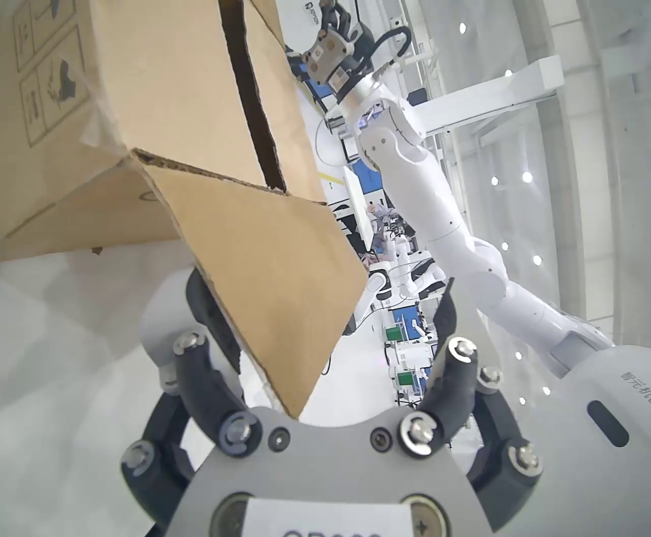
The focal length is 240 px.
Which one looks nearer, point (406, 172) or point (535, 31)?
point (406, 172)

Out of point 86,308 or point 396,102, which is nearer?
point 86,308

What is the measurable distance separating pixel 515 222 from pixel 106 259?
10058 mm

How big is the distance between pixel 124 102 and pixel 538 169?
9.860 metres

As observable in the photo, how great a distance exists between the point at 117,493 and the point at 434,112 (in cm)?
799.6

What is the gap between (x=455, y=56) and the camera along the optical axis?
686.0 centimetres

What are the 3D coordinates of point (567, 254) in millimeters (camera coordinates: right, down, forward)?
(7200, -434, 7023)

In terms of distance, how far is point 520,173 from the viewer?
739.4 cm

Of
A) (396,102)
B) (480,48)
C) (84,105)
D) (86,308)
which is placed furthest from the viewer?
(480,48)

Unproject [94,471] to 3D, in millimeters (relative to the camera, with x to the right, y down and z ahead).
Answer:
(-183, 157, 167)

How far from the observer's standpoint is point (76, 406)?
170 millimetres

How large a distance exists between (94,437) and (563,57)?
902.2 centimetres

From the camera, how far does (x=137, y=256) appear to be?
247mm

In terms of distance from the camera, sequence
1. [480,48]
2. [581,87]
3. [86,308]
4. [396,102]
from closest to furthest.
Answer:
[86,308] → [396,102] → [581,87] → [480,48]

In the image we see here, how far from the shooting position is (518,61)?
19.171 feet

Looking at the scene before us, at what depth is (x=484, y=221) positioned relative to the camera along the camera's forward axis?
26.607 ft

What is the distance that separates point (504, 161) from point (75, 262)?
990.6 centimetres

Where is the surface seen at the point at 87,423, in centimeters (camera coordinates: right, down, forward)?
(-19.2, 12.2, 17.4)

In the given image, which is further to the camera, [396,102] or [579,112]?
[579,112]

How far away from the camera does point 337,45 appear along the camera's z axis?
0.327 meters

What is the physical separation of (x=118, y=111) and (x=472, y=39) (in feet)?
33.690

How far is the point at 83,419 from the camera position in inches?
6.78

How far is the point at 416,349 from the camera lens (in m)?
6.452
